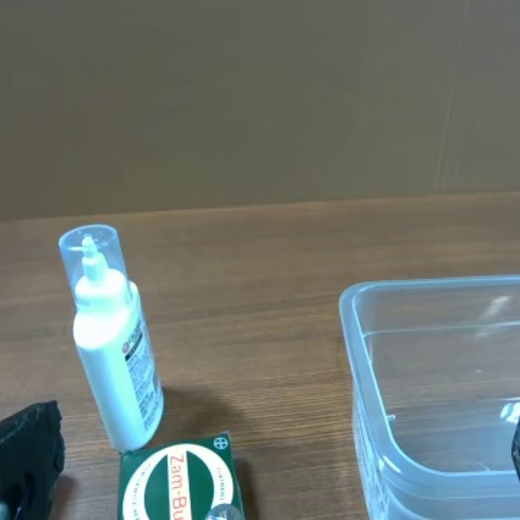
Suppose the image were accidentally flipped left-to-right. On which side of centre would the small green-labelled box at (179,481) then be, left or right?
=> right
If you push the small green-labelled box at (179,481) toward the centre of the photo, on which side of it are you, left or right?
=> left
